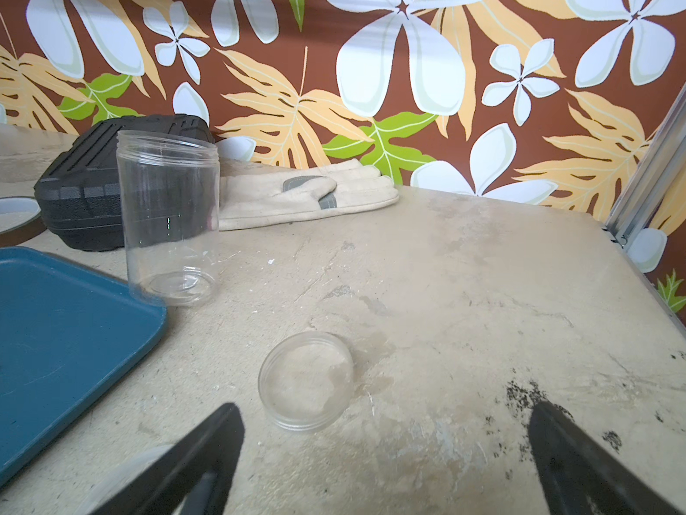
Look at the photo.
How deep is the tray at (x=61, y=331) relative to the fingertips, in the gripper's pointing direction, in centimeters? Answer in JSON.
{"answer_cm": 11.3}
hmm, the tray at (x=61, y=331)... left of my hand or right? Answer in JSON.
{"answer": "left"}
